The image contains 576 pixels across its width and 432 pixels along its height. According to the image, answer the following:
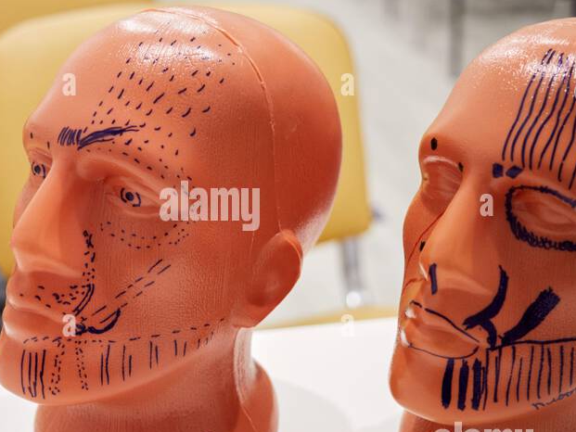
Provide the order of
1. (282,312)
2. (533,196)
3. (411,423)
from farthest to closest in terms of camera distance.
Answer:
(282,312) > (411,423) > (533,196)

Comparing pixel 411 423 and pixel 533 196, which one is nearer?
pixel 533 196

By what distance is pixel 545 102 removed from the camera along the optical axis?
31.6 inches

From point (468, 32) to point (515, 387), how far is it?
3.78 metres

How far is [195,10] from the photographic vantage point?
899 millimetres

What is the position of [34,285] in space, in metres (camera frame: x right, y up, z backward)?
(-0.20, -0.06, -0.86)

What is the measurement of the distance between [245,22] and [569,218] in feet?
0.98

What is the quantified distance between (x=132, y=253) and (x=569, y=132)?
1.11 feet

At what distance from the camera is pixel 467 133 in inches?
32.7

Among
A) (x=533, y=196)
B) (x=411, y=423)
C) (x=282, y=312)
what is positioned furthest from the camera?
(x=282, y=312)

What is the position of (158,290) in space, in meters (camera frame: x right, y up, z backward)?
(-0.10, -0.06, -0.87)

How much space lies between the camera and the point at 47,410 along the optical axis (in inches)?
38.7

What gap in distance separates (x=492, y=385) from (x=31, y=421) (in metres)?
0.49

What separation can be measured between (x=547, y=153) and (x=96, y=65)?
350mm

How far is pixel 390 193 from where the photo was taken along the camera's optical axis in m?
3.06

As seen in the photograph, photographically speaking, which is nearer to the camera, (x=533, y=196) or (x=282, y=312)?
(x=533, y=196)

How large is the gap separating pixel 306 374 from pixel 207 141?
16.7 inches

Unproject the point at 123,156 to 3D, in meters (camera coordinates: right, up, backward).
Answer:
(-0.13, 0.05, -0.83)

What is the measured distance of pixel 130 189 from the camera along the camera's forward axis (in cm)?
85

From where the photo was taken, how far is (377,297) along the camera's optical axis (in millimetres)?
2487

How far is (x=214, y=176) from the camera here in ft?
2.79

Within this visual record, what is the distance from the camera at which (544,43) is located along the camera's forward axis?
830 mm

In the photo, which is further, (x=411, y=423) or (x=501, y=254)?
(x=411, y=423)
